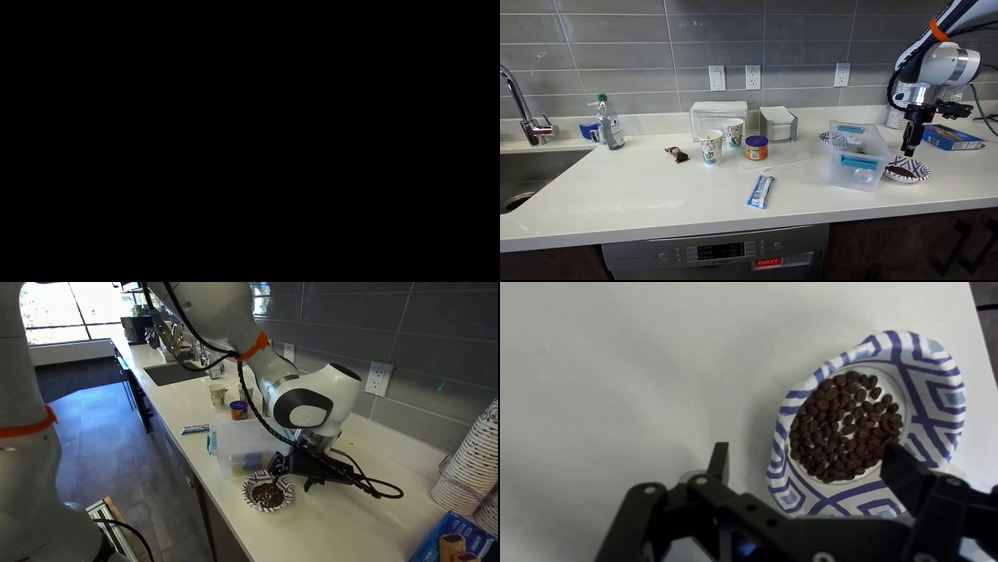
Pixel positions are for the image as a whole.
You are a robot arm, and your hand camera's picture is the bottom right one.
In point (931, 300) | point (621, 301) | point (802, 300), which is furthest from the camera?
point (931, 300)

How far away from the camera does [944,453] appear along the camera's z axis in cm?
21.5

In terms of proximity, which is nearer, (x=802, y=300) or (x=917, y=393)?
(x=802, y=300)

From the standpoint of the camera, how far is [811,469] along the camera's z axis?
226 millimetres

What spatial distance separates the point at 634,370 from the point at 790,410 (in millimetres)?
96

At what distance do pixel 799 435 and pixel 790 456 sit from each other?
0.057ft

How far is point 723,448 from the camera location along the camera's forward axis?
0.475 ft

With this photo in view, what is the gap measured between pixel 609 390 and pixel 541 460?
0.061m

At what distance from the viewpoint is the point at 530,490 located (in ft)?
0.593

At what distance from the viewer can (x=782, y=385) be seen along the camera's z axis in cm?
19.8

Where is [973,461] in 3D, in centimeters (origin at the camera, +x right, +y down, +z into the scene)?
(21.4, 3.7, 27.5)

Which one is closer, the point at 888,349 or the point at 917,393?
the point at 888,349

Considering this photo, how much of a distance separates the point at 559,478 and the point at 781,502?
5.67 inches

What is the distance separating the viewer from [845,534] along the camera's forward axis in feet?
0.291

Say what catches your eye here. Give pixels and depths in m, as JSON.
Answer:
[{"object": "dark brown coffee beans", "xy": [831, 449], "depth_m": 0.222}]

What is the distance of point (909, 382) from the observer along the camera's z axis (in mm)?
212

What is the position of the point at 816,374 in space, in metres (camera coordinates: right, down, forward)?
(0.036, -0.027, 0.160)

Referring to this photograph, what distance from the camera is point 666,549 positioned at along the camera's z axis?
110mm
